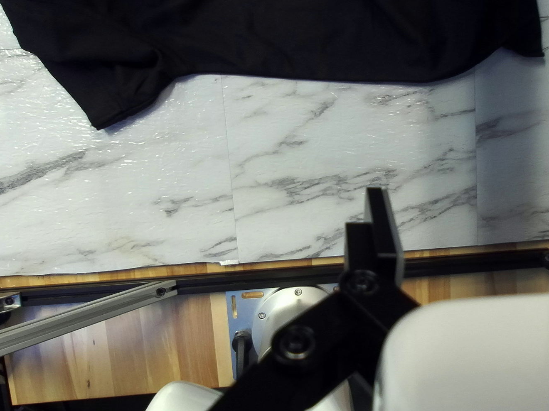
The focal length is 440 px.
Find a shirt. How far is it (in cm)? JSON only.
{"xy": [310, 21], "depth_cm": 51.8}
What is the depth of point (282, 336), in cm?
9.1
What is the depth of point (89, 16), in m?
0.50
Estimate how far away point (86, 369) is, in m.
0.58
